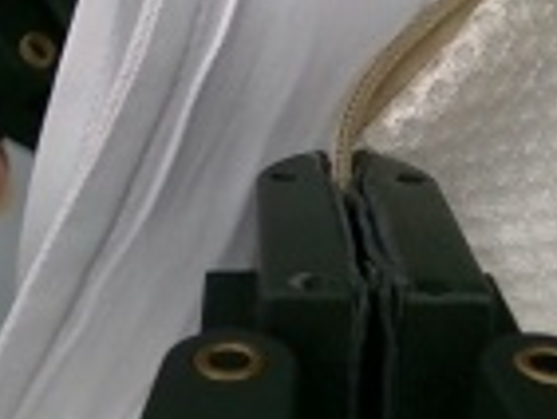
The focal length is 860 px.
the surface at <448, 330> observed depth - 0.079m
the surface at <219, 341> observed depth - 0.075m
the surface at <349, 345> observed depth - 0.082m
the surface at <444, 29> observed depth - 0.160m
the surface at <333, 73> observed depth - 0.152m
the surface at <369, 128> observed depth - 0.149m
